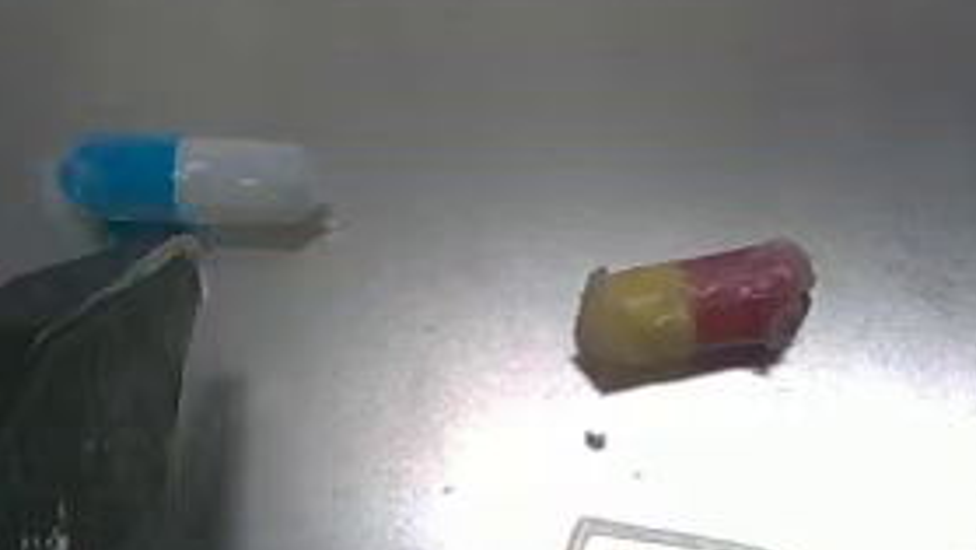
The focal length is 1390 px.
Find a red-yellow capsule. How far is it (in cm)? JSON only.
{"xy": [690, 310], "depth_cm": 11.5}
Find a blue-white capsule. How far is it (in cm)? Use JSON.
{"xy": [190, 180], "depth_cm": 12.0}
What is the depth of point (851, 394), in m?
0.12
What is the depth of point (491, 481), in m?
0.11
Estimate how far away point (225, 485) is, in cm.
11.4
